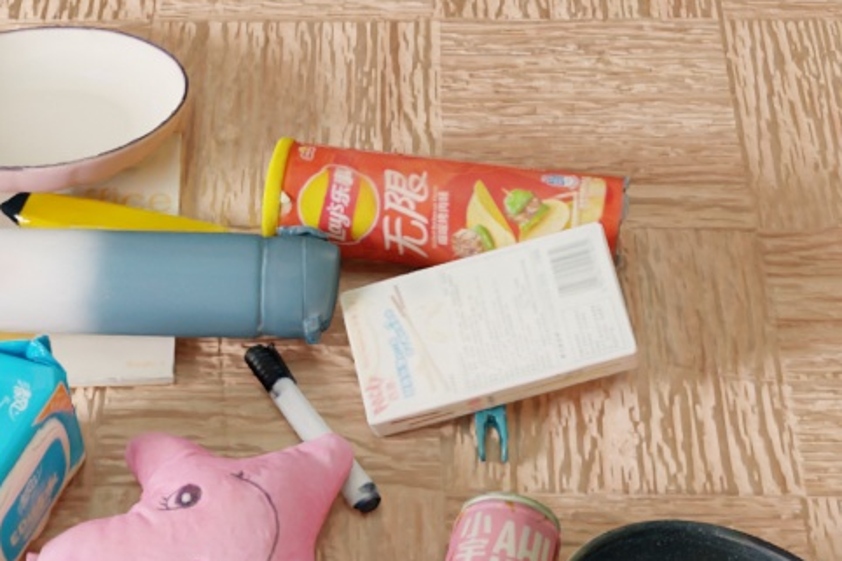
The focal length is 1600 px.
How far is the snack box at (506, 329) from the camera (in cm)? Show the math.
Opposite edges: (355, 365), (623, 293)
Physical size across the line of sight ~ 15.9 cm
Size in the image = sqrt((623 - 355)**2 + (365 - 293)**2) = 278 px
Distance from the camera = focal length * physical size / size in the image = 1600 * 15.9 / 278 = 91.5 cm
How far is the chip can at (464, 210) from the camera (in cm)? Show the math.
Opposite edges: (261, 194), (619, 235)
Physical size across the line of sight ~ 22.0 cm
Size in the image = sqrt((619 - 261)**2 + (235 - 194)**2) = 360 px
Distance from the camera = focal length * physical size / size in the image = 1600 * 22.0 / 360 = 97.8 cm
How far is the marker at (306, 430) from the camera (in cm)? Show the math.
Opposite edges: (251, 345), (373, 510)
Physical size across the line of sight ~ 11.8 cm
Size in the image = sqrt((373 - 251)**2 + (510 - 345)**2) = 205 px
Distance from the camera = focal length * physical size / size in the image = 1600 * 11.8 / 205 = 92.1 cm
